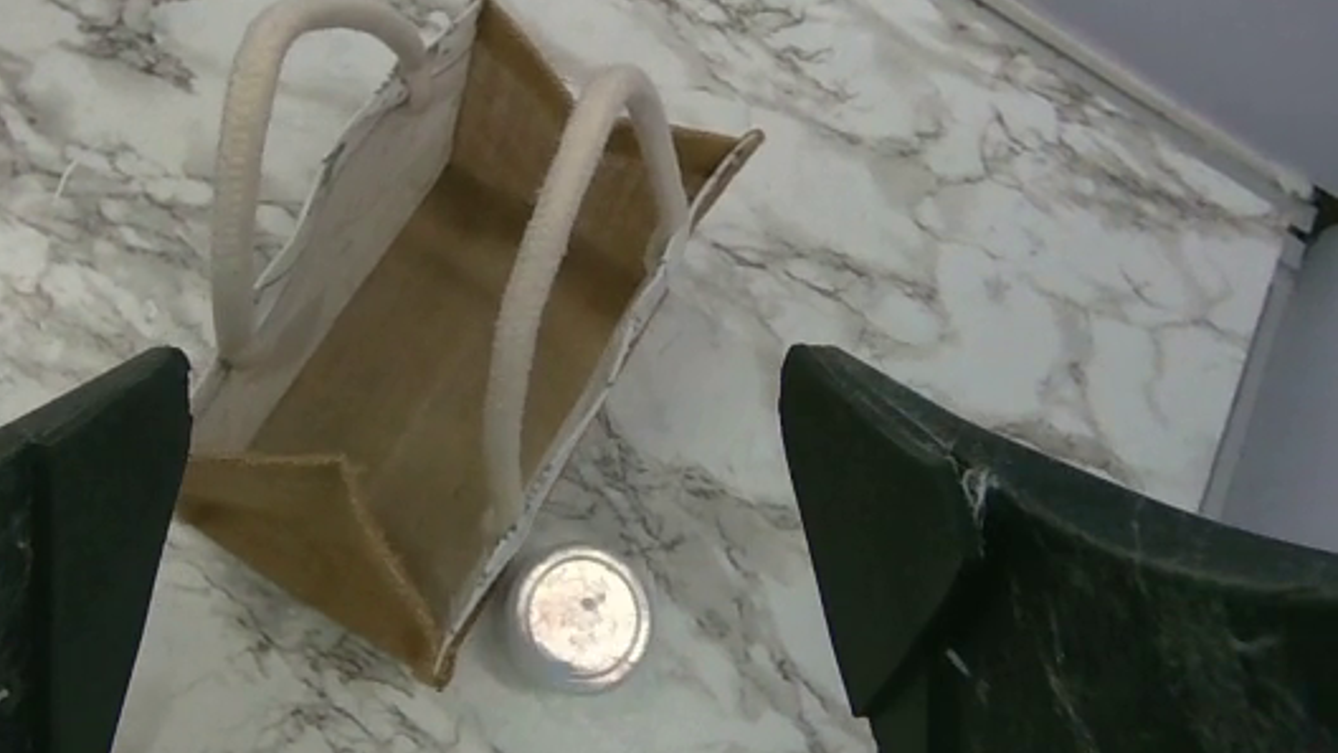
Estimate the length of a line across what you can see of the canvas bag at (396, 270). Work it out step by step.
Actual size ≈ 24.6 cm
Opposite edges: (233, 550), (529, 42)
Apparent size = √((529 - 233)² + (550 - 42)²) = 588 px
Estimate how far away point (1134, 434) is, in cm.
52.7
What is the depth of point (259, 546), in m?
0.418
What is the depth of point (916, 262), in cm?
54.4
